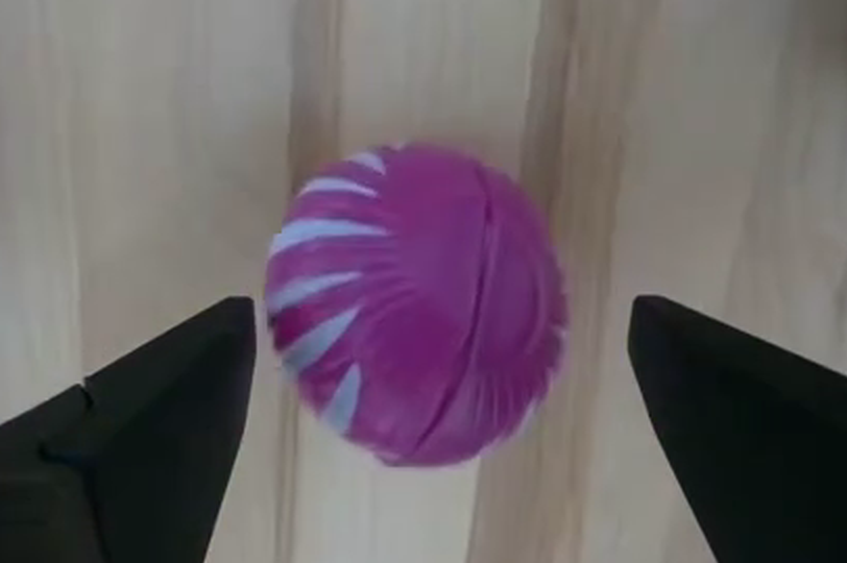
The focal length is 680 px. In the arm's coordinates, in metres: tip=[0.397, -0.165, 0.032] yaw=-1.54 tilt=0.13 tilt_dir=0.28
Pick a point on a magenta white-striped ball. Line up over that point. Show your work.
Magenta white-striped ball: at (418, 305)
Going straight down, the gripper lands at: (449, 333)
Error right in the picture ≈ -0.006 m
Error up in the picture ≈ 0.008 m
Picture right, in the arm's axes = (cos(yaw), sin(yaw)) = (cos(-1.54), sin(-1.54)) = (0.031, -1.000)
Picture up, in the arm's axes = (-sin(yaw), cos(yaw)) = (1.000, 0.031)
Move = error right * picture right + error up * picture up = -0.006 * (0.031, -1.000) + 0.008 * (1.000, 0.031) = (0.008, 0.006) m
New position = tip + move = (0.397, -0.165) + (0.008, 0.006) = (0.405, -0.159) m
Length of the move = sqrt(0.008^2 + 0.006^2) = 0.010 m
Already lined up (within 0.02 m)? 0.010 < 0.02, so yes
